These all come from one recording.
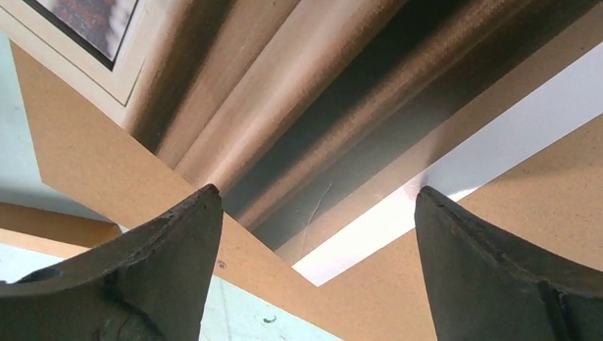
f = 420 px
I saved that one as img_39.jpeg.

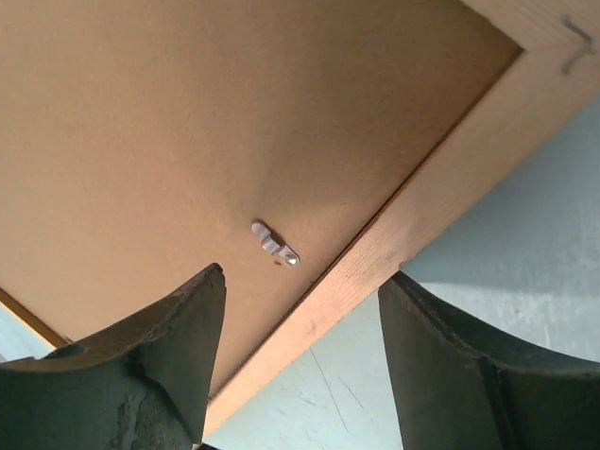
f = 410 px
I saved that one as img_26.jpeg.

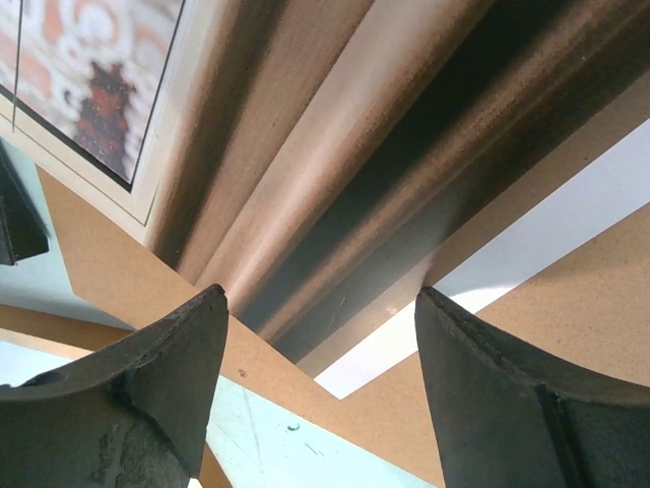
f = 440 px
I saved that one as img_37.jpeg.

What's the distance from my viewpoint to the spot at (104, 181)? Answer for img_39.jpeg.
about 224 mm

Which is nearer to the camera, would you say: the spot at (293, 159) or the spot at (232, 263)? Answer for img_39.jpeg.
the spot at (293, 159)

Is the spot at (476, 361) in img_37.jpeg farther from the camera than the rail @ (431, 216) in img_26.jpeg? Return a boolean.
false

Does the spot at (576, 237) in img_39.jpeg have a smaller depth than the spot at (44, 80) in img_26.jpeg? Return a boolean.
true

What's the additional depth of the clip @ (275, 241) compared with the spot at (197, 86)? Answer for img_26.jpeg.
about 23 mm

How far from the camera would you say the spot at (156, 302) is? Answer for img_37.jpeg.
about 227 mm

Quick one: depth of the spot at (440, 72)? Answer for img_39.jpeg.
about 123 mm

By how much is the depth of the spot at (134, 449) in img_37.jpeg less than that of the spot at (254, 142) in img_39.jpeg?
93 mm

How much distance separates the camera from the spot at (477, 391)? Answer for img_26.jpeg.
about 66 mm

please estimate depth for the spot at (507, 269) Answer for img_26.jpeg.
about 123 mm

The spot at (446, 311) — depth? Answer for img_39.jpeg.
about 113 mm

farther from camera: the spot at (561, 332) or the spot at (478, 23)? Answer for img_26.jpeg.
the spot at (561, 332)

